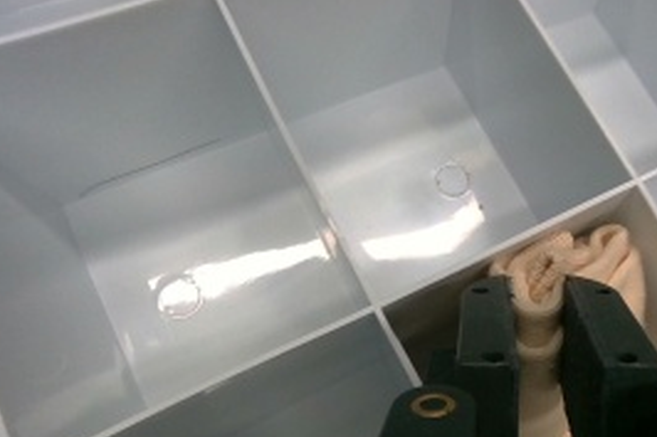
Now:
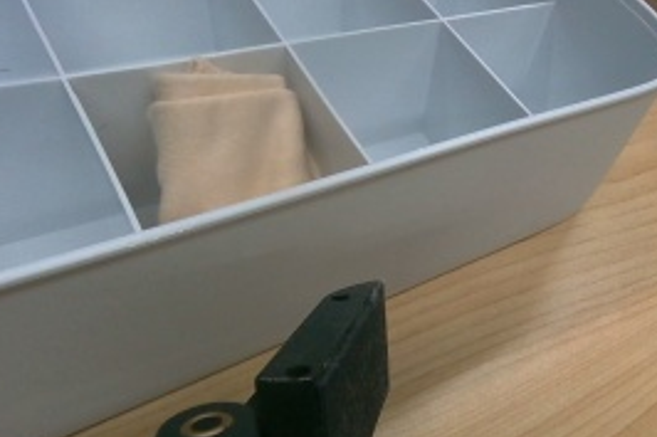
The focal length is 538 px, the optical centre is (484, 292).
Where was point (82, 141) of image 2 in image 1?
[370, 338]
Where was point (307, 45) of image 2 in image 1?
out of view
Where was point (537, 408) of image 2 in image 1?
out of view
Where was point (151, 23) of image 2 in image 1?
[379, 54]
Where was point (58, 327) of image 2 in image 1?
out of view
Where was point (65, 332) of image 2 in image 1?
out of view
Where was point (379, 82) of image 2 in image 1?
out of view
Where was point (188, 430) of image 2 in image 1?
on the gripper
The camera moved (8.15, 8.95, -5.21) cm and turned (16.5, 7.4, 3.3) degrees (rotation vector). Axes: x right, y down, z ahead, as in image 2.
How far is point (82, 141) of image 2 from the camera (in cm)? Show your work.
In image 1: (370, 338)
Lens distortion: small
Without the rotation = (370, 338) rotated by (-16.5, -7.4, -3.3) degrees = (291, 518)
Disparity in y = 518 - 141 = 377 px
Pixels from centre = 518 - 292 = 226 px
Depth = (focal length * move down - pixels from centre * move ahead) / disparity = (538 * 8.95 - 226 * (-5.21)) / 377 = (4815.1 - (-1177.46)) / 377 = 5992.56 / 377 = 15.9 cm
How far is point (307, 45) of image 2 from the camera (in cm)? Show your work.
In image 1: out of view, so can't triangulate
Estimated depth: about 17.7 cm
